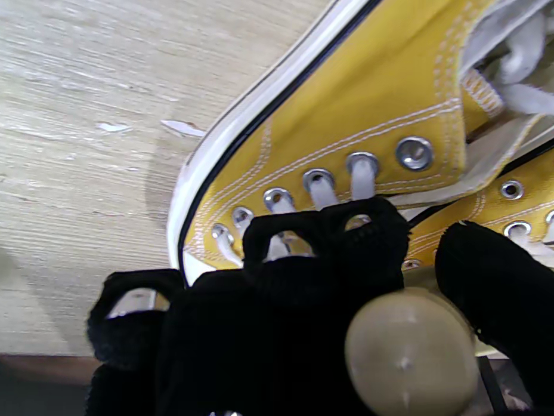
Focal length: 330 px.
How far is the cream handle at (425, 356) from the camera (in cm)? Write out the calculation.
Actual span ≈ 3.1 cm
Opposite edges: (350, 380), (475, 341)
Apparent span = √((475 − 350)² + (380 − 341)²) = 131 px
Depth = focal length × actual span / apparent span = 330 × 3.1 / 131 = 7.8 cm
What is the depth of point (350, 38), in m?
0.093
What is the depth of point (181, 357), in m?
0.071
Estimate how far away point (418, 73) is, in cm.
8.4
